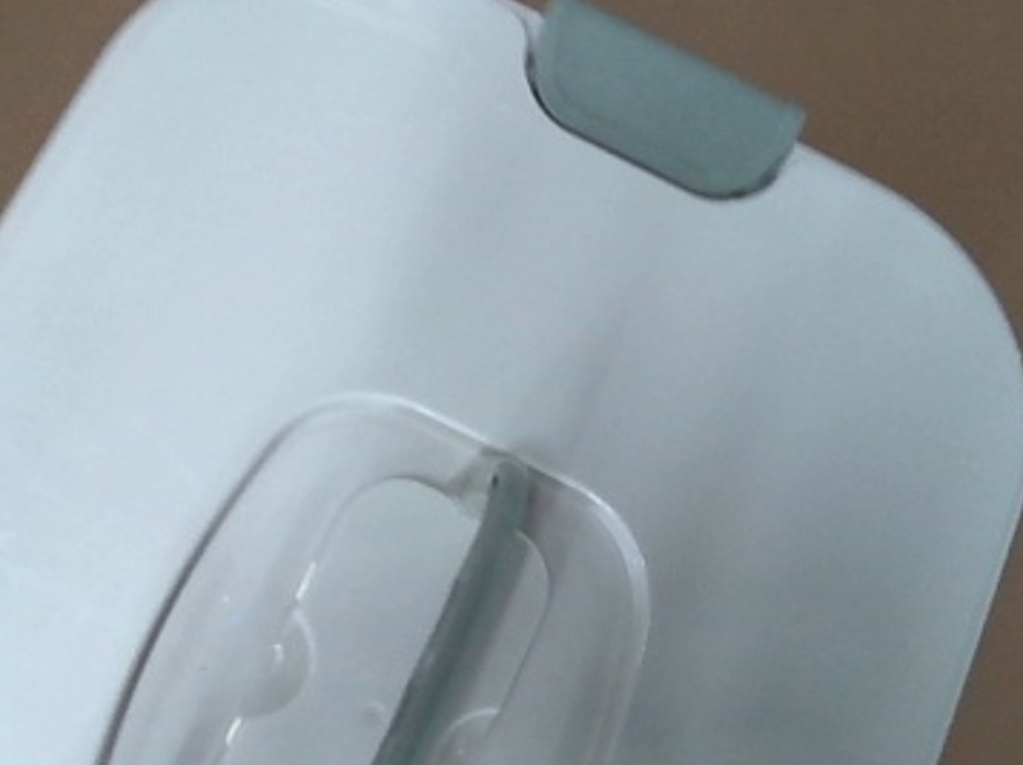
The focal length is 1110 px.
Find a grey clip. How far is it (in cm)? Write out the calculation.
Location: (637, 95)
Opposite edges: (534, 44), (778, 166)
Size in the image = √((778 - 534)² + (166 - 44)²) = 273 px
True size ≈ 6.3 cm
Depth = focal length × true size / size in the image = 1110 × 6.3 / 273 = 25.6 cm
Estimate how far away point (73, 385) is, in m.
0.235
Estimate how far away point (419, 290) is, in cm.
24.5
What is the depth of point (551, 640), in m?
0.240
